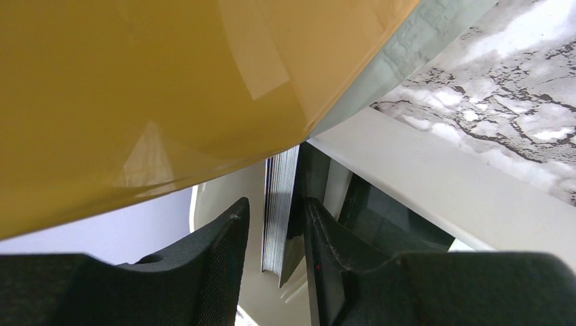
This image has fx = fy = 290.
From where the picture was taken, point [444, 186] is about 0.10 m away.
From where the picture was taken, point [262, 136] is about 0.07 m away.
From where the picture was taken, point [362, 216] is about 0.18 m away.
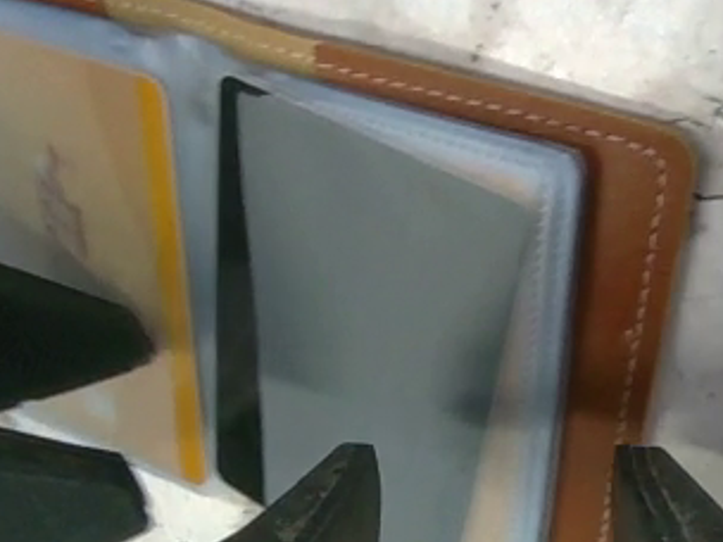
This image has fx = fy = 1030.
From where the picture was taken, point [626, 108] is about 0.13 m away.
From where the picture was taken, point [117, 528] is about 0.16 m away.
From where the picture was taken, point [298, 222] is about 0.17 m away.
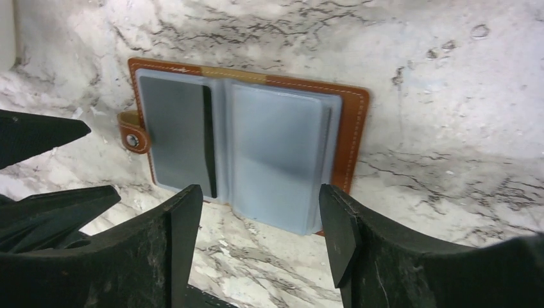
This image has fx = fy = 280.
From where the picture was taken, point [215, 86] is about 0.17 m away.
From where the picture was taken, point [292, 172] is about 0.17 m away.
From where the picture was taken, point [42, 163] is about 0.30 m away.
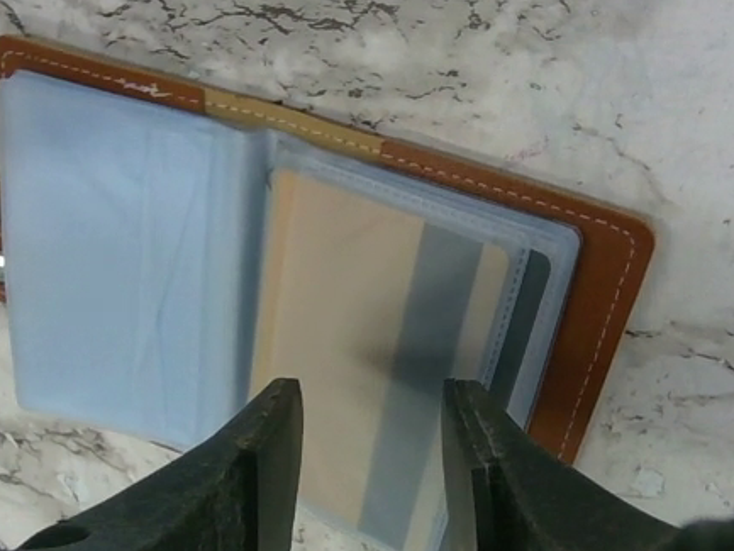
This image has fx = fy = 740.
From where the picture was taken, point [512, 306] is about 0.14 m away.
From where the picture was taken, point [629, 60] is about 0.13 m away.
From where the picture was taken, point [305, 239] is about 0.16 m away.
